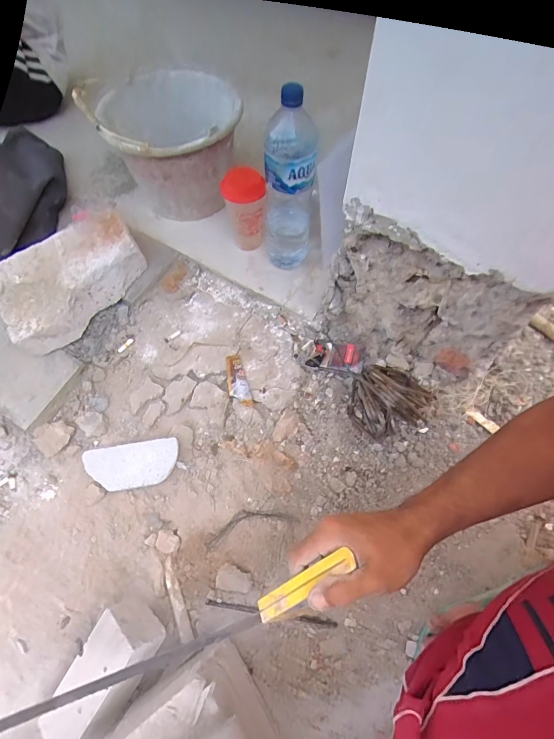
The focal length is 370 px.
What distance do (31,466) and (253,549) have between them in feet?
1.37

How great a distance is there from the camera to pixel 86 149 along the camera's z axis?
0.92m

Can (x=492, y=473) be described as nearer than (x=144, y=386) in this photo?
Yes

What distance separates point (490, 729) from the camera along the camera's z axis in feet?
0.68

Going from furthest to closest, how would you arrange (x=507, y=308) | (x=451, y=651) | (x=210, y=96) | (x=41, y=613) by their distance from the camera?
(x=210, y=96)
(x=41, y=613)
(x=507, y=308)
(x=451, y=651)

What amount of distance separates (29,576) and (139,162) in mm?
726

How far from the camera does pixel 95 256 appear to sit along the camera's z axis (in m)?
0.68

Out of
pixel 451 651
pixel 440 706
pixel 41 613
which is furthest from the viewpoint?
pixel 41 613

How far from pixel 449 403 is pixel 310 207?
1.366ft

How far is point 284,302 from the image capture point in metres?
0.72

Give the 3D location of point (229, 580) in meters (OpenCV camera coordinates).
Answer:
(-0.075, 0.331, 0.582)

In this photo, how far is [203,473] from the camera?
0.63m

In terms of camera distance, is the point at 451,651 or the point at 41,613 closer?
the point at 451,651

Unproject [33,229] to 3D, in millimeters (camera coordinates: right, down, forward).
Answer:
(-489, -281, 744)

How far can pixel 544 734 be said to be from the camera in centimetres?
19.8

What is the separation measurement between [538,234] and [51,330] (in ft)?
2.35

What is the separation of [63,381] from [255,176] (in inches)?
19.91

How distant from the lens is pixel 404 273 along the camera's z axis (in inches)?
20.75

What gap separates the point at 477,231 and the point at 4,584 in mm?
833

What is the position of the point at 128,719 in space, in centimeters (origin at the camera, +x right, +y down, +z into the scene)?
(-18.7, 44.1, 46.7)

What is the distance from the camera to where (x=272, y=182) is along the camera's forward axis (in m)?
0.58

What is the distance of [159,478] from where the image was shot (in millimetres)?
620

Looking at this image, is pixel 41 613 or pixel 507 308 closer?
pixel 507 308
